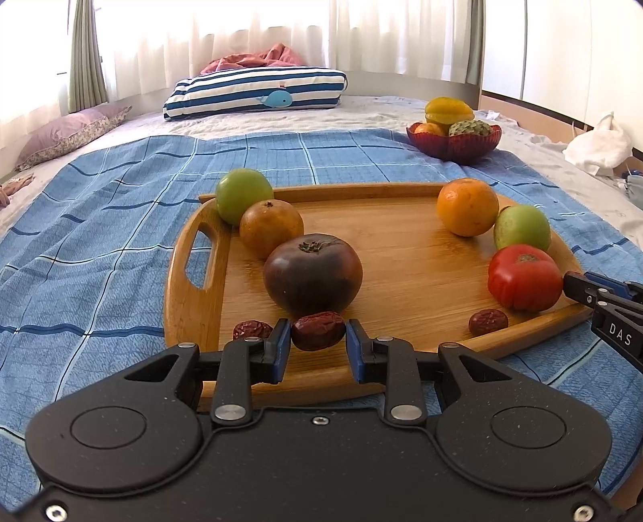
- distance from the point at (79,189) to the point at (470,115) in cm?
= 80.8
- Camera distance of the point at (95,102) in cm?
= 111.6
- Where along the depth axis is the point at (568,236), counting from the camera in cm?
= 28.2
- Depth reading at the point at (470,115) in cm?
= 54.8
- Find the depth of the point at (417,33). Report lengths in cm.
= 130.6
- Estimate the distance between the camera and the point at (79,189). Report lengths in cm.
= 41.2
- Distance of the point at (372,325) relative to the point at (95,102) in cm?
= 177.1
